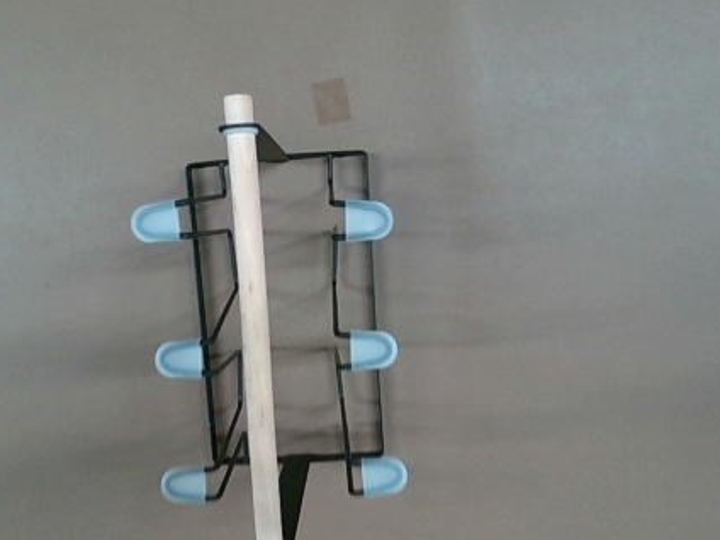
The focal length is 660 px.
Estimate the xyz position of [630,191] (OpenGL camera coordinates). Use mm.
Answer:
(191, 55, -487)

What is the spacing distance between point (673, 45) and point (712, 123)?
60 mm

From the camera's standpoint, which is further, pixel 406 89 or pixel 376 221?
pixel 406 89

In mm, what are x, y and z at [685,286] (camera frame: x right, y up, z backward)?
(234, -13, -492)

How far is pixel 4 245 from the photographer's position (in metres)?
0.480

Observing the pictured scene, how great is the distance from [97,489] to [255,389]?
0.275 meters

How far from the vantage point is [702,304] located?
19.44 inches

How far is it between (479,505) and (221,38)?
1.296 ft

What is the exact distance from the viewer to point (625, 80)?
48.1 cm

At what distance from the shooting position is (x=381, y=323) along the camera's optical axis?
491 millimetres

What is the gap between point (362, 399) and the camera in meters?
0.494

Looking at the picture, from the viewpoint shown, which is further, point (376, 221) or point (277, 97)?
point (277, 97)

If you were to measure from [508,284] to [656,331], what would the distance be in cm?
11.4

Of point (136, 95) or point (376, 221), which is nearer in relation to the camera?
point (376, 221)

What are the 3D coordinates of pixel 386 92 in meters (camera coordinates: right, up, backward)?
(0.017, 0.124, -0.478)

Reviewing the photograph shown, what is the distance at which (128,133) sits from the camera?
0.476 m

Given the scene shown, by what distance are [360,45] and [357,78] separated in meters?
0.023

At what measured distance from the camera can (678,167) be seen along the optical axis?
0.486 meters

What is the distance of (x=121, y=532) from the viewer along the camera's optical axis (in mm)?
499

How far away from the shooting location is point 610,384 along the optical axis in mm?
497

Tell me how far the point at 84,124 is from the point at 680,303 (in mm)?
452
